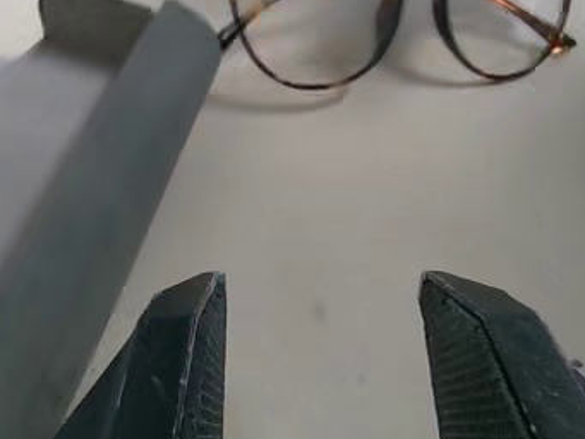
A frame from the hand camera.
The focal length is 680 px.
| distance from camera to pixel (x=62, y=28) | 22.0 cm |
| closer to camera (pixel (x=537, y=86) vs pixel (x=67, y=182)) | pixel (x=67, y=182) |
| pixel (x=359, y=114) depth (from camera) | 20.2 cm |
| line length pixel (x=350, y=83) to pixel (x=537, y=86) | 5.8 cm |
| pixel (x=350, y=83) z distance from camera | 21.1 cm |
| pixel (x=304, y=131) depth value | 19.7 cm |
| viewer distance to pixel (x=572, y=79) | 21.7 cm |
